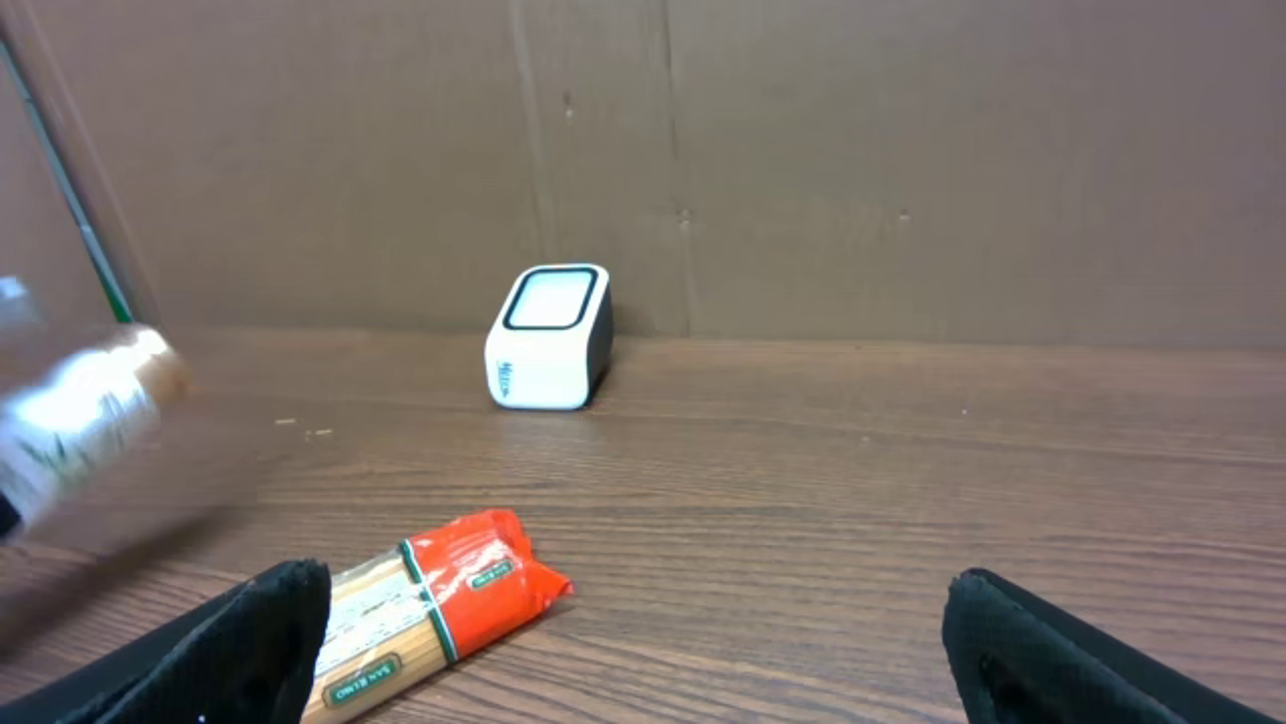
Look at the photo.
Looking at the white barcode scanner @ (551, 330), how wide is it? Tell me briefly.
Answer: The white barcode scanner @ (551, 330) measures 0.106 m across.
